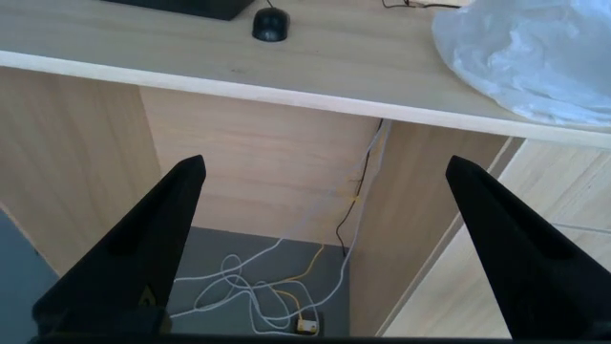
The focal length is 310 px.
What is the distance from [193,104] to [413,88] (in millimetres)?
720

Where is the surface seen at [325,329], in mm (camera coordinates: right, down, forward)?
(82, 546, 1095)

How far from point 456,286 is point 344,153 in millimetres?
526

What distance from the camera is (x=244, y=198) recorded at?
46.68 inches

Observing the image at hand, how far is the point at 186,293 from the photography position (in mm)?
1142

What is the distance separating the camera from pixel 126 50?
40.2 cm

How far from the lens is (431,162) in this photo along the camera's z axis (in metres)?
0.63

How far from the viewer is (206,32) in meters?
0.46

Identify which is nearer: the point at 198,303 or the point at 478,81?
the point at 478,81

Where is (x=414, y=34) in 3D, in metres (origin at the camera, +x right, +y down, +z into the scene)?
(0.191, -0.238, 0.519)

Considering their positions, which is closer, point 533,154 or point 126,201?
point 533,154

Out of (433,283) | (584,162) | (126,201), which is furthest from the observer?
(126,201)

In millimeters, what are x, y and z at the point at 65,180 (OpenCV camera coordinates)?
(-508, 10, 660)

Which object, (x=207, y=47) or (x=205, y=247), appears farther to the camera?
(x=205, y=247)

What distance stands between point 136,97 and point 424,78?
798mm

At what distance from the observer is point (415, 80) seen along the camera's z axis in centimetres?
41.6

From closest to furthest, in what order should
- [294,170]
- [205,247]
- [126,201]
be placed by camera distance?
[126,201] → [294,170] → [205,247]

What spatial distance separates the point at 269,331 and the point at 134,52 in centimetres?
98.4

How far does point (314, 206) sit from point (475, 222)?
1.07 meters

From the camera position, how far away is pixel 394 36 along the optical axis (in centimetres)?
50.5

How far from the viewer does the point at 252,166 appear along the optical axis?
3.547 feet

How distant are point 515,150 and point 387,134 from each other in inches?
21.52

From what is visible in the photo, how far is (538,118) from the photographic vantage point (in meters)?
0.37
